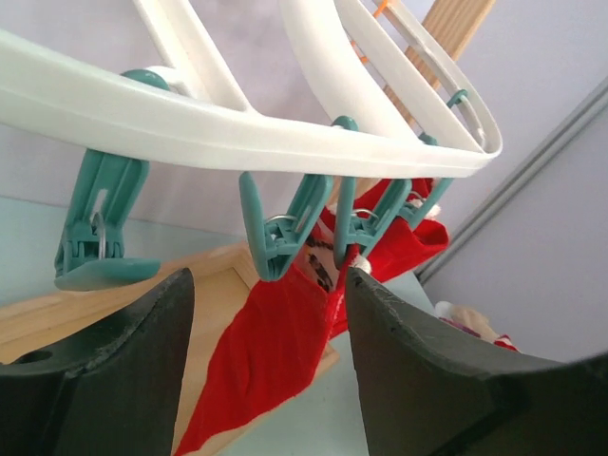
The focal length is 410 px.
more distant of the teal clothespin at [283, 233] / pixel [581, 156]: Pixel [581, 156].
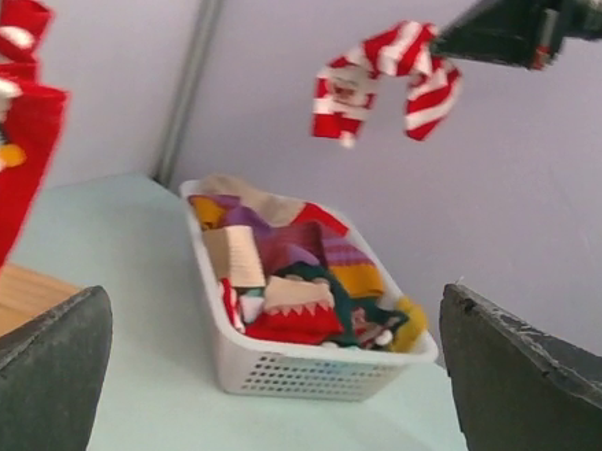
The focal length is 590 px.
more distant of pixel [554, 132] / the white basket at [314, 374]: Pixel [554, 132].
